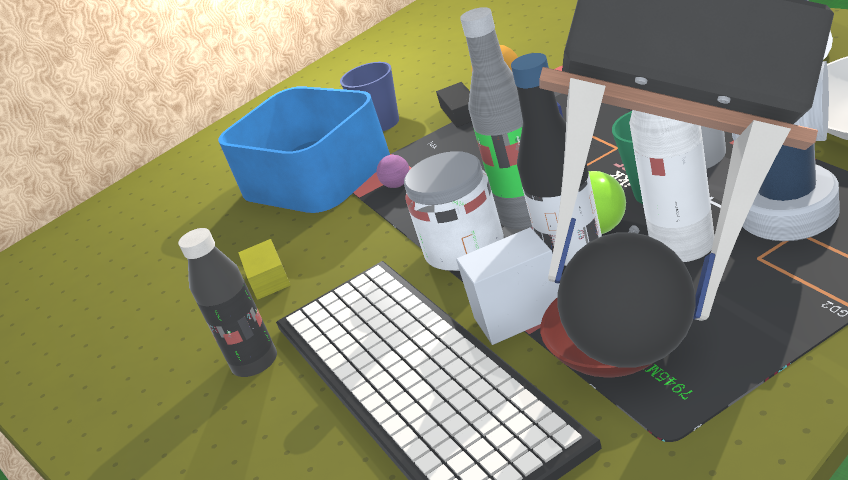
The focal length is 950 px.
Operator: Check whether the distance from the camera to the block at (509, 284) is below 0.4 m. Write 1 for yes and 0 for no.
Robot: 0
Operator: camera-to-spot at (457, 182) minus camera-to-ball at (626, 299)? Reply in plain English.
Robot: The extra depth of the spot at (457, 182) over the ball at (626, 299) is 0.553 m.
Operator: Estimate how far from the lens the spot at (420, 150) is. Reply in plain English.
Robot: From where the picture was taken, the spot at (420, 150) is about 1.213 m away.
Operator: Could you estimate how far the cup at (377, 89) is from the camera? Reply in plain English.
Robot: The depth of the cup at (377, 89) is 1.252 m.
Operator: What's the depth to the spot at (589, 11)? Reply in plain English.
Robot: The spot at (589, 11) sits 0.391 m from the camera.
